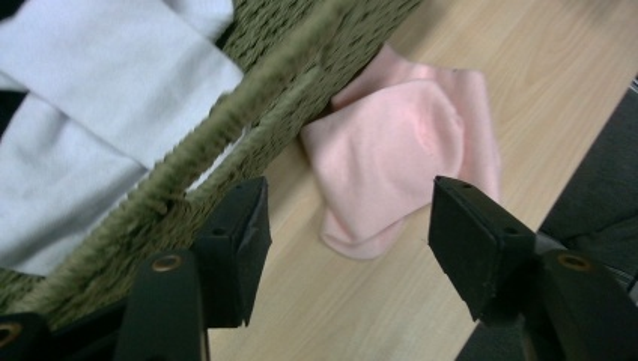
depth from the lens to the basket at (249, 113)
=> 9.9 centimeters.
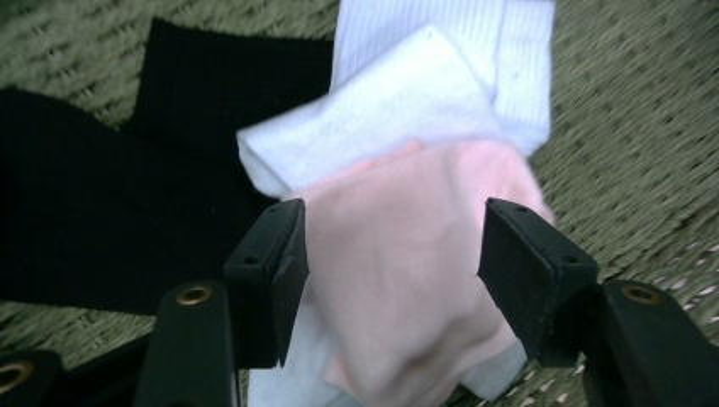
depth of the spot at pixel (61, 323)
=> 14.8 centimeters.
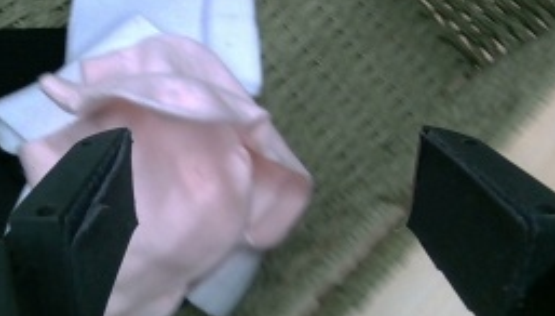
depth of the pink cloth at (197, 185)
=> 19.6 centimeters.
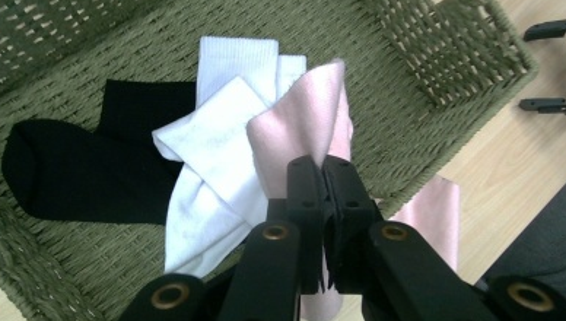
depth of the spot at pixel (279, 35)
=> 30.9 centimeters.
